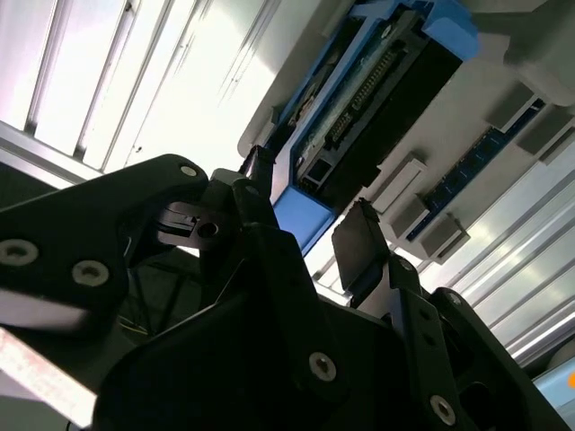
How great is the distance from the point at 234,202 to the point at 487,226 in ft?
0.97

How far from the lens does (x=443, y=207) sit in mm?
277

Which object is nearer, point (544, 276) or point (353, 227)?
point (353, 227)

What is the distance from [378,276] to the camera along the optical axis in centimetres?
11.9

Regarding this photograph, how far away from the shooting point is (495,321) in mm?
384

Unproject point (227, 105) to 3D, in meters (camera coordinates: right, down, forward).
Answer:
(-0.045, -0.083, 0.274)

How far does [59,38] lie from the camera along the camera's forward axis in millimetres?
251

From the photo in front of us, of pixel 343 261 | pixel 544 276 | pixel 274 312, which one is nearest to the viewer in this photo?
pixel 274 312

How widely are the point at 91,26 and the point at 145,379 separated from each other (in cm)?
27.3

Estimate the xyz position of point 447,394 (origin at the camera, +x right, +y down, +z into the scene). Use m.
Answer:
(0.033, 0.037, 0.071)

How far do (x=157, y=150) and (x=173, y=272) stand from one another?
44.20 inches

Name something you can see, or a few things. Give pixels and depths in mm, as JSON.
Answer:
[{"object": "blue bracket", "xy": [305, 220], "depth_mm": 135}]

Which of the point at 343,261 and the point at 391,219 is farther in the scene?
the point at 391,219

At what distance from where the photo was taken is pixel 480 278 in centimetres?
35.5

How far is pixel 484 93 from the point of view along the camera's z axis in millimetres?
257

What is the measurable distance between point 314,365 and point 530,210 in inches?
13.11

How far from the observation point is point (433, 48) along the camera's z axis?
0.355 feet

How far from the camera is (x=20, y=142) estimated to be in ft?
0.94
